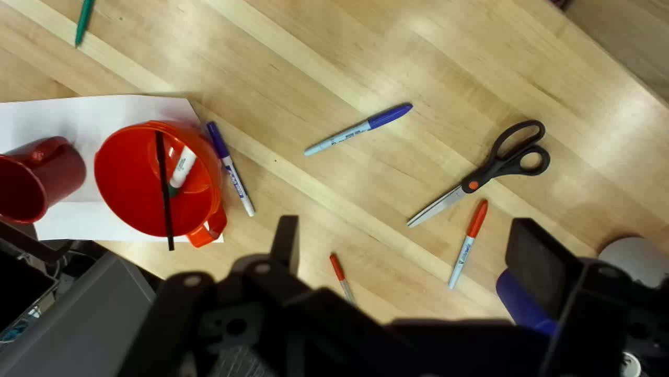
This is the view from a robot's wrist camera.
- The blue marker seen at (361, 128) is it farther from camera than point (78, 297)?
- no
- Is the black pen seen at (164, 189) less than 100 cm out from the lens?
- yes
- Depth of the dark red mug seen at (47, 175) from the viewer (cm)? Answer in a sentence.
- The dark red mug seen at (47, 175) sits 46.0 cm from the camera.
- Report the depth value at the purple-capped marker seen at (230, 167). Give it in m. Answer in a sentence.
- The purple-capped marker seen at (230, 167) lies at roughly 0.494 m from the camera.
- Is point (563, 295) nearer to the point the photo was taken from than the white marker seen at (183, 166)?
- yes
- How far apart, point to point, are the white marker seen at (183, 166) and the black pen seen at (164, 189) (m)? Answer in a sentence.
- A straight line from the white marker seen at (183, 166) to the black pen seen at (164, 189) would be 0.043 m long.
